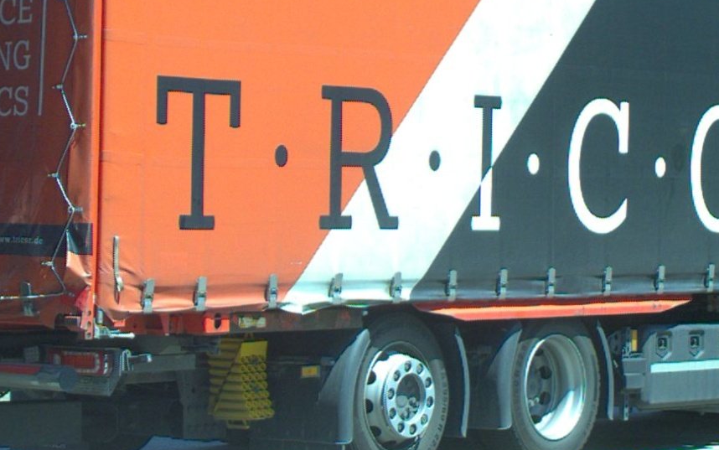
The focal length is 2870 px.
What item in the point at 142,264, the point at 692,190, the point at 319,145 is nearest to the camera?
the point at 142,264

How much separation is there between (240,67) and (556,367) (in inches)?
128

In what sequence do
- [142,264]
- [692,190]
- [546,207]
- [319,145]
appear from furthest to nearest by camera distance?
[692,190] > [546,207] > [319,145] > [142,264]

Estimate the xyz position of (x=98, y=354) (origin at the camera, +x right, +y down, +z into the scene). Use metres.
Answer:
(-1.26, 0.63, 13.87)

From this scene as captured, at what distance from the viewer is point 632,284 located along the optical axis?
1663 cm

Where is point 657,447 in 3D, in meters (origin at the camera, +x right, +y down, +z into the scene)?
(1.86, 1.38, 18.03)

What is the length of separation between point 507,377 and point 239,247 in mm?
2351

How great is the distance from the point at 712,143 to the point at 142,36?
485cm

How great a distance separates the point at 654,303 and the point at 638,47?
1.50 m

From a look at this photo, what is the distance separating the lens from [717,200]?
57.0 ft

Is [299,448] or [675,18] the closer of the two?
[299,448]

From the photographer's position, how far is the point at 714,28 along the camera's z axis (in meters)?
17.0

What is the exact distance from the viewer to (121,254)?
13277 mm

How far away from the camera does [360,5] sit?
14576 mm

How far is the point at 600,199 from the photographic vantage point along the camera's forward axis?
16.3m

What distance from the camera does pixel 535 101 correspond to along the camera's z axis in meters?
15.8

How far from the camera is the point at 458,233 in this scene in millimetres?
15229

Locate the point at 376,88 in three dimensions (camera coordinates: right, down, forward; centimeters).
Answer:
(9, -69, 1467)

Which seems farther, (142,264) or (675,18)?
(675,18)

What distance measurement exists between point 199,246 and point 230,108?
70 cm

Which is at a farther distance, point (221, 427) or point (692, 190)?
point (692, 190)

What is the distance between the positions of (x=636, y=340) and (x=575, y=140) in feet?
4.51

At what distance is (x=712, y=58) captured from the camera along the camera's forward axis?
56.2 feet
